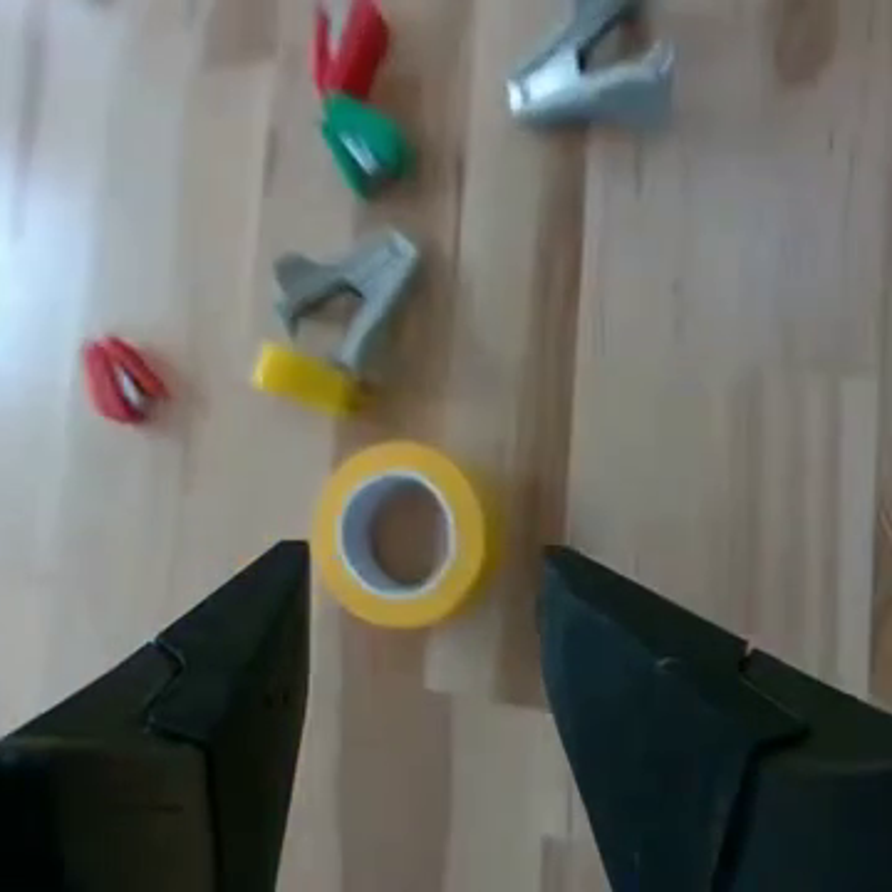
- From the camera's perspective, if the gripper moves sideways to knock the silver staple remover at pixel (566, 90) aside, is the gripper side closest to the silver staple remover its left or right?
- Right.
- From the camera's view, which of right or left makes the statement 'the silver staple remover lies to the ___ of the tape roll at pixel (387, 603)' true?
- Right.
